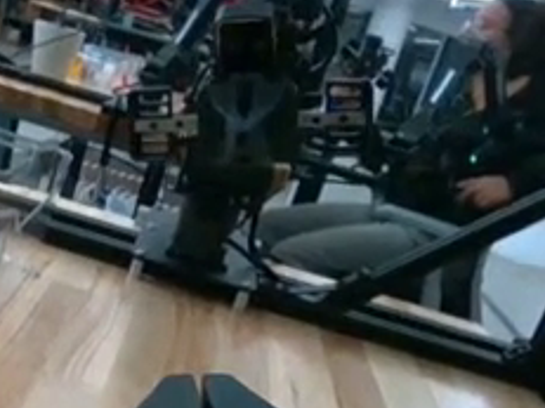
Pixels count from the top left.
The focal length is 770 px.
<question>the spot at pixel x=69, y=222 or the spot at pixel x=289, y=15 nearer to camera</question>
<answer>The closer one is the spot at pixel x=289, y=15.</answer>
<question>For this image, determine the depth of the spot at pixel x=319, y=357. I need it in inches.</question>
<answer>It's roughly 27.3 inches from the lens.</answer>
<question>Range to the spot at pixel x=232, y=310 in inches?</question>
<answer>The spot at pixel x=232, y=310 sits about 29.0 inches away.</answer>
